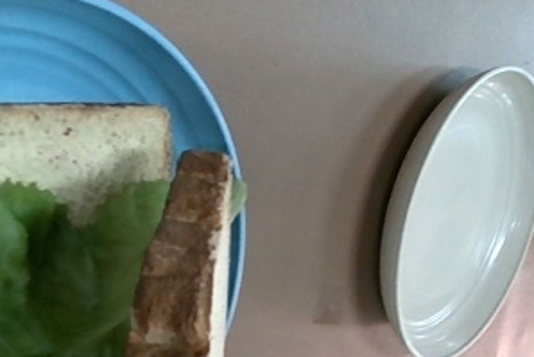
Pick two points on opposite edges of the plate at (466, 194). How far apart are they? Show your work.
Physical size ≈ 19.0 cm
Edge pixels: (415, 354), (511, 67)
Size in pixels = √((511 - 415)² + (354 - 67)²) = 303 px
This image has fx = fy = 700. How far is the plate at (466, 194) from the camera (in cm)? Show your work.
Depth = focal length × physical size / size in pixels = 700 × 19.0 / 303 = 43.9 cm
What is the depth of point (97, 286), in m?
0.229
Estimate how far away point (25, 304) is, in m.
0.209
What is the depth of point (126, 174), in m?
0.245
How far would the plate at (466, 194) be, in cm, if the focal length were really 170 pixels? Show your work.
Depth = focal length × physical size / size in pixels = 170 × 19.0 / 303 = 10.7 cm
